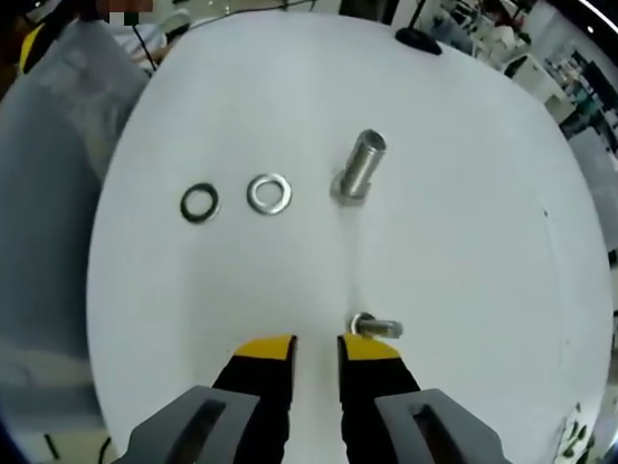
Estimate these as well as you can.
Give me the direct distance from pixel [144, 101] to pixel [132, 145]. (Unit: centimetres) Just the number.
8.0
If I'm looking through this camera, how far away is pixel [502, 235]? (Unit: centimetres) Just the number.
20.3
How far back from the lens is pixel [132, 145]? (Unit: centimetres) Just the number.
19.0
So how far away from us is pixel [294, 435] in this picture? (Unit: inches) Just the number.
5.0
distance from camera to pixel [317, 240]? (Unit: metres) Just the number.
0.177
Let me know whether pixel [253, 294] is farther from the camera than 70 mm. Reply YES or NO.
YES
